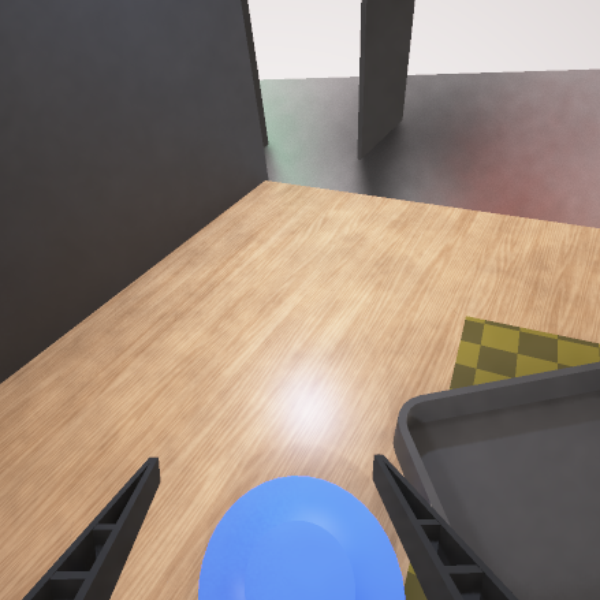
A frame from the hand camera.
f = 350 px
### From the wrist camera, does the tray at (577, 496) show up left or right of the gripper? Tell me briefly.
My answer: right.

### Which direction and how far sideways to align the fingertips with the plate at (301, 576)? Tell me briefly.
Estimate: 0.03 metres right.

### how much to nudge the hand left or right for the surface at (377, 412)
Tell me briefly.
It's 0.12 metres right.

